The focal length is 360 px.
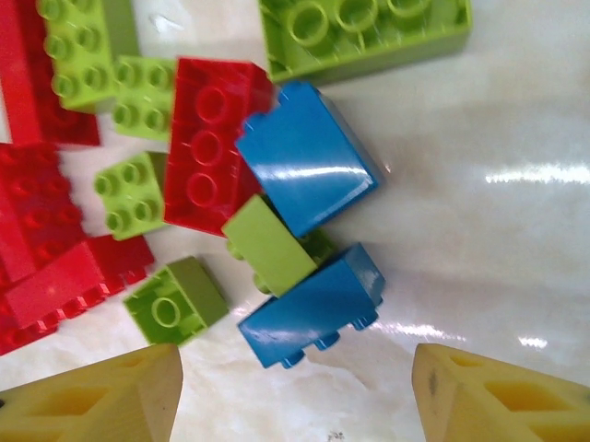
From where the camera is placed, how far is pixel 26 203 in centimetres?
16.8

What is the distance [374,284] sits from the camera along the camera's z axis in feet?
0.412

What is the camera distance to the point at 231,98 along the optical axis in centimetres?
13.5

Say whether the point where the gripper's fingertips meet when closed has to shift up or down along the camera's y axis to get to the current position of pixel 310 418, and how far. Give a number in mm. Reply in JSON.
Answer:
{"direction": "down", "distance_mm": 51}

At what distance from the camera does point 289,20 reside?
121 mm

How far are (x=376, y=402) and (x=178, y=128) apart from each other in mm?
137

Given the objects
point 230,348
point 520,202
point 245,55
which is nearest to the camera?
point 520,202

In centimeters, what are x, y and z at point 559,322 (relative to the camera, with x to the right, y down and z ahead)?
(9.1, 3.4, 12.4)

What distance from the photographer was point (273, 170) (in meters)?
0.118

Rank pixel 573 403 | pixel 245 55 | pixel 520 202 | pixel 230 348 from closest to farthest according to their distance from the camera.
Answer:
pixel 573 403 → pixel 520 202 → pixel 245 55 → pixel 230 348

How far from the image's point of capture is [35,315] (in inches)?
6.65

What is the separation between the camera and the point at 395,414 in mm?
148

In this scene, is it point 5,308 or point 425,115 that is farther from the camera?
point 5,308

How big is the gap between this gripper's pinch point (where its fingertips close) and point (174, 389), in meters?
0.031

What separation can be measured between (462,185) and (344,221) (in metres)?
0.045

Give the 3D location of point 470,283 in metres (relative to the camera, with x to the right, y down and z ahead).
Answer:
(0.064, 0.021, 0.132)

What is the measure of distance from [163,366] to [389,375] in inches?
3.87

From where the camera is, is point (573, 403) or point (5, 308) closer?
point (573, 403)

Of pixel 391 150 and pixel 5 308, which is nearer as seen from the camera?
pixel 391 150

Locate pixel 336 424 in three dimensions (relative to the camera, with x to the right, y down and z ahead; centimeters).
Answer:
(1.8, 8.7, 15.7)

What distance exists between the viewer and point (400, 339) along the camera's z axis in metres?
0.143

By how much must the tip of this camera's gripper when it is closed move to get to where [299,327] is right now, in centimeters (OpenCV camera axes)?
(0.1, -0.1, 2.9)

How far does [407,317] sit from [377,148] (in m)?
0.066

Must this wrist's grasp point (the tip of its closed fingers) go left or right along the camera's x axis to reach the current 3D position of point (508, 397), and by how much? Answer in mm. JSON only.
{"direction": "right", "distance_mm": 42}

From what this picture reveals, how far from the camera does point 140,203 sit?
0.496ft

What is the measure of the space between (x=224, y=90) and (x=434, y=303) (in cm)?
11.3

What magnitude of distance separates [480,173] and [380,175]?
0.035m
